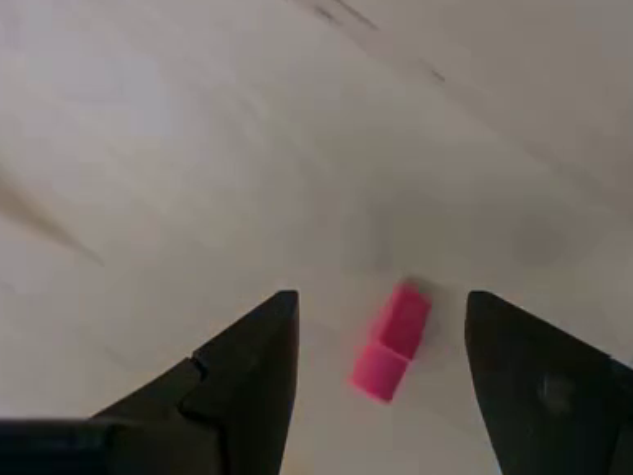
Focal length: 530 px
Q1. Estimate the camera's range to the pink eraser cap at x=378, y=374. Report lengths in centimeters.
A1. 12.3 centimeters.

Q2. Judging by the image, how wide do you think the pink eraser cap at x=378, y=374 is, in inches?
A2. 0.4 inches.

